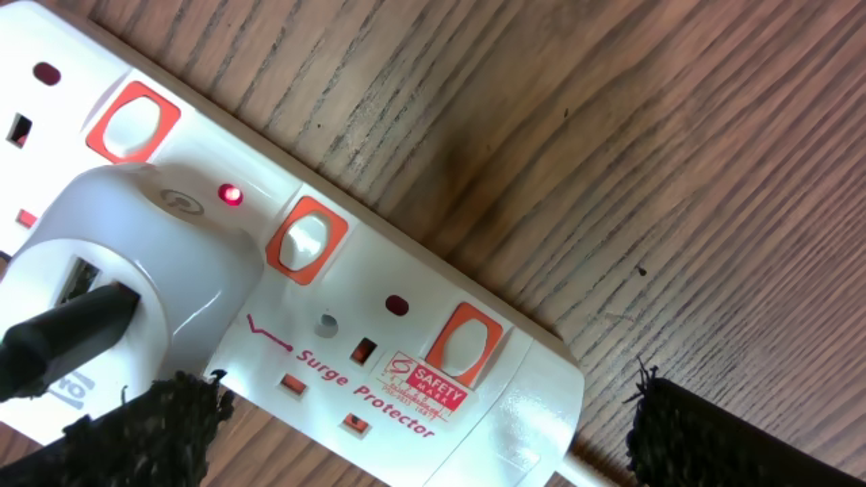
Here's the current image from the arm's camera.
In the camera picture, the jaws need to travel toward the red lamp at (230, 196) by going up.
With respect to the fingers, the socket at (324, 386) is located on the left.
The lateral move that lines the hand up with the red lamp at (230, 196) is 5.4cm to the left.
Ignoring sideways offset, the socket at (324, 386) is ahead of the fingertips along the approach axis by 2.9cm.
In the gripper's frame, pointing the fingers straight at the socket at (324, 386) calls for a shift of 3.1cm to the left and 2.2cm down.
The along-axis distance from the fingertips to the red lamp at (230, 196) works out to 4.0cm.
